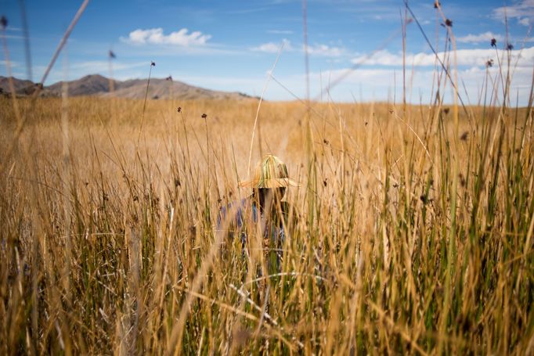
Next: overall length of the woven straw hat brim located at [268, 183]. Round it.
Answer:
Maybe 0.4 m.
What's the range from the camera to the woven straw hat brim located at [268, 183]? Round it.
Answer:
It's 2.4 m away.
